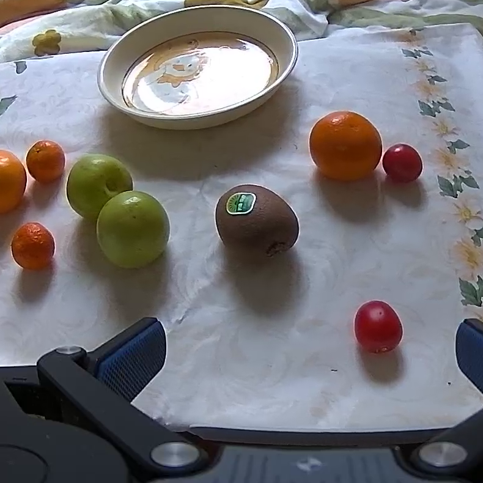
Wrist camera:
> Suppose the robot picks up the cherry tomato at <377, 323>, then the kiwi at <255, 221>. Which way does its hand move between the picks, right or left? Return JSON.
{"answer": "left"}
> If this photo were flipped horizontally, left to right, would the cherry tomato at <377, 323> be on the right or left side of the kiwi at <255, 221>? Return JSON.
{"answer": "left"}
